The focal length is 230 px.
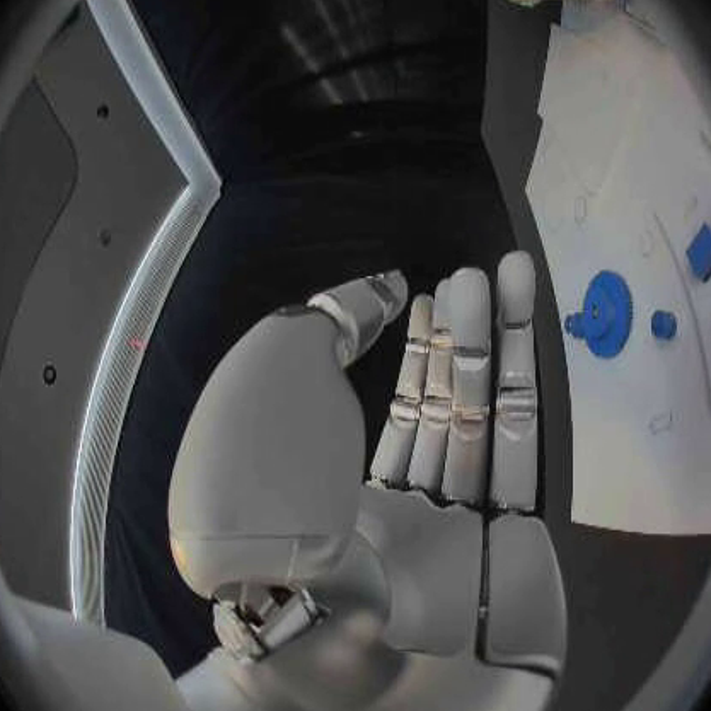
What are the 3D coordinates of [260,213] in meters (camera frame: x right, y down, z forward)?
(-0.431, -0.508, 0.919)

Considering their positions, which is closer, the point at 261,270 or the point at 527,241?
the point at 527,241

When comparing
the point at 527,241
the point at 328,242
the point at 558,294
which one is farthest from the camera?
the point at 328,242

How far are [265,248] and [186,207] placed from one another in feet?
2.32

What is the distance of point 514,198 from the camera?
338 millimetres

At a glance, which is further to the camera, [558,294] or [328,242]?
[328,242]

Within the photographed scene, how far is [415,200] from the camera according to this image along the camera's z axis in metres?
0.70

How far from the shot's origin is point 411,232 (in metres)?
0.69

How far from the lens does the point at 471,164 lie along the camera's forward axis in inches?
28.06

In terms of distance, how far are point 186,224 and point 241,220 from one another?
16.71 inches

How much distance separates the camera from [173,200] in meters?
0.95

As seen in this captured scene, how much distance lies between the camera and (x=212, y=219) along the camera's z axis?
106.0 centimetres

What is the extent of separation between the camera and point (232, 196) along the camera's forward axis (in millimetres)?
1052

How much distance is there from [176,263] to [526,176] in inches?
59.00

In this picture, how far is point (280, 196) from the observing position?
0.91m

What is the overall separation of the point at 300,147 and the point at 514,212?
984 mm

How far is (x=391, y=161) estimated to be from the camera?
768mm

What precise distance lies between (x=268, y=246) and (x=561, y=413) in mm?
949

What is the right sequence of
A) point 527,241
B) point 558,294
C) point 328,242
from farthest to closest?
point 328,242
point 527,241
point 558,294

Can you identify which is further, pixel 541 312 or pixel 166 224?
pixel 166 224

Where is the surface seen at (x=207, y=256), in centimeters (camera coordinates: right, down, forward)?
(-73.2, -38.7, 96.7)

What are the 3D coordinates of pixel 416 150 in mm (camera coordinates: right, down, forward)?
(236, -639, 749)

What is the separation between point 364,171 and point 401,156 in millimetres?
156
